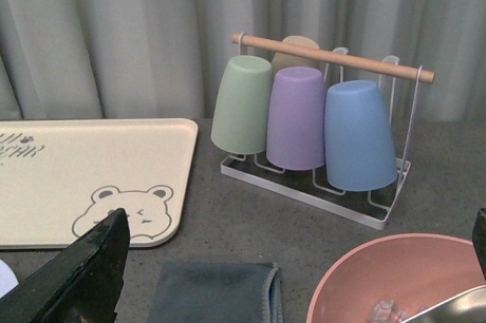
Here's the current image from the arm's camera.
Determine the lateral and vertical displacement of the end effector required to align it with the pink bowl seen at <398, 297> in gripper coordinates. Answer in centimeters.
Right by 11.1 centimeters / down by 23.6 centimeters
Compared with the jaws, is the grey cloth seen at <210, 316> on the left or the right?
Left
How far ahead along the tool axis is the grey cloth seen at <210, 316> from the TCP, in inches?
Roughly 6.7 inches
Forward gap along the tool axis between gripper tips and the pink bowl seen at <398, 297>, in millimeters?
Roughly 160 millimeters
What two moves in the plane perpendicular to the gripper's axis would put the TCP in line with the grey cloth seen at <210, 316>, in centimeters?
Left by 5.2 centimeters / down by 27.8 centimeters
